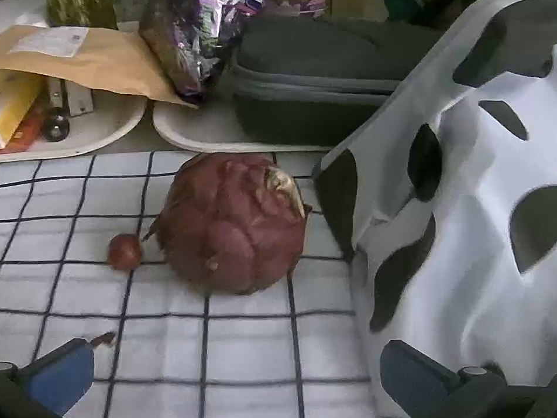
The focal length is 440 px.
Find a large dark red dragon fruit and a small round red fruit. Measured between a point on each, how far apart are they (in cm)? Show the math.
Large dark red dragon fruit: at (236, 225), depth ≈ 20.1 cm
Small round red fruit: at (126, 252), depth ≈ 24.6 cm
Offset in the image plane ≈ 6.5 cm
Depth offset = 24.6 - 20.1 = 4.5 cm
Straight-line distance = √(offset in the image plane² + depth offset²) = √(6.5² + 4.5²) = 7.9 cm
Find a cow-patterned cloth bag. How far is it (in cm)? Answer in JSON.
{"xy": [537, 193], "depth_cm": 17.6}
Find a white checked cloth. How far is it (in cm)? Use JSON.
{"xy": [244, 345], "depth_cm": 22.0}
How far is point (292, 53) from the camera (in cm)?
28.6
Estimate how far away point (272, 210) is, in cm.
20.5
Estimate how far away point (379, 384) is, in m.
0.195
